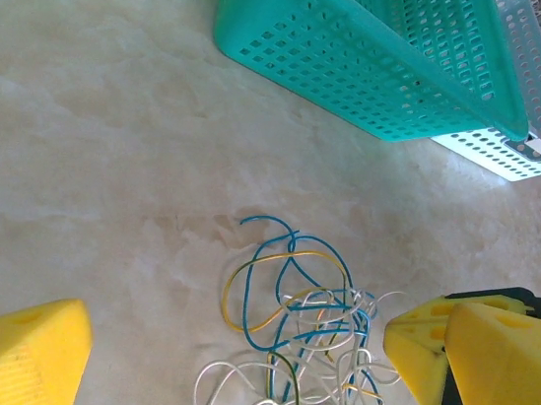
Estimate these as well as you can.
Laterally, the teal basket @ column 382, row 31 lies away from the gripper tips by 6 cm right.
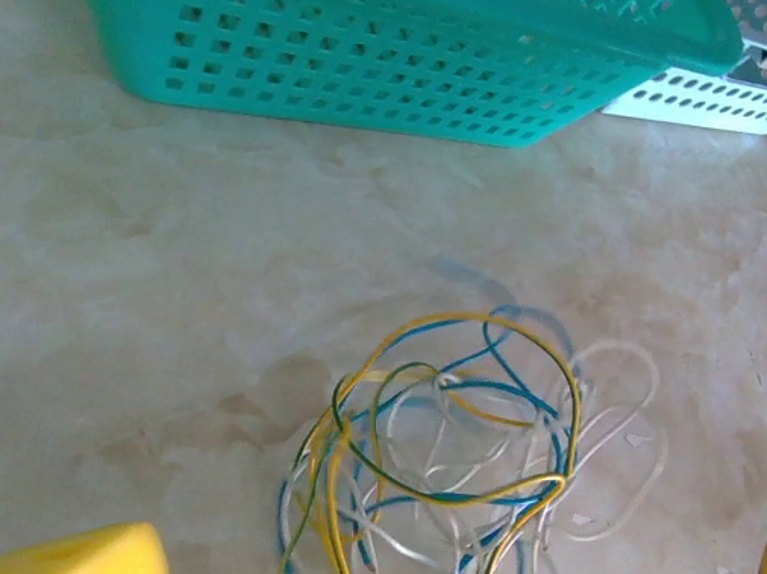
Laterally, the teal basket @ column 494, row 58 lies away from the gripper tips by 1 cm right.
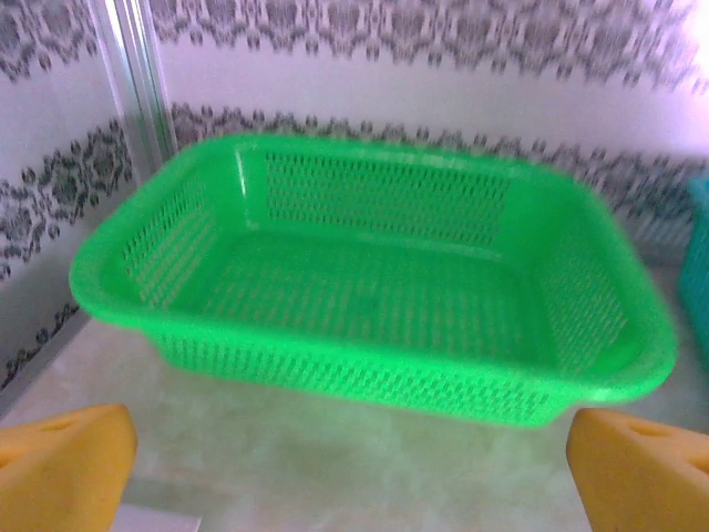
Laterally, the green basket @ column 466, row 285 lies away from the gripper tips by 11 cm right.
